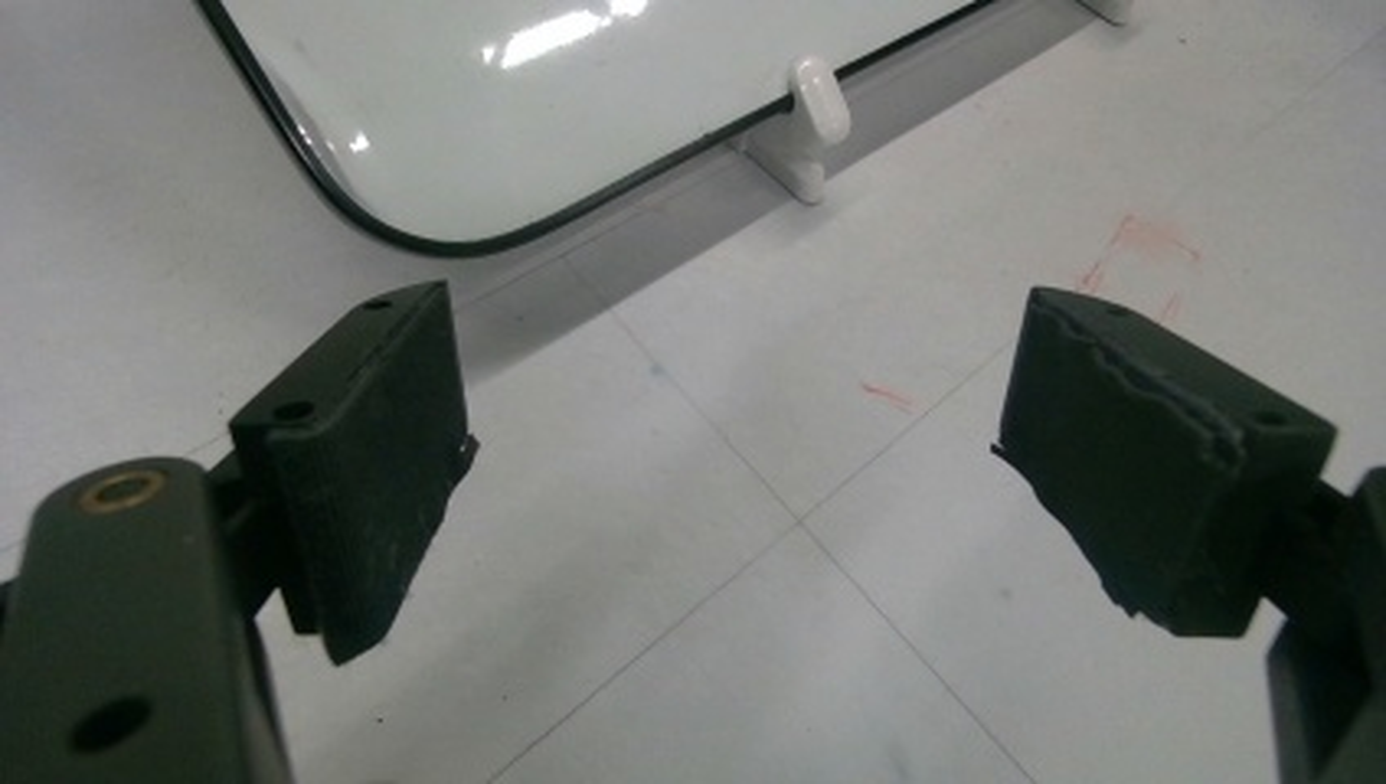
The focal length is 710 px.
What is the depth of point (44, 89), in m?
0.195
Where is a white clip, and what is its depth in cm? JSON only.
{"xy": [786, 145], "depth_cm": 19.8}
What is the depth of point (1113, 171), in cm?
23.3
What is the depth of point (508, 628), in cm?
14.0
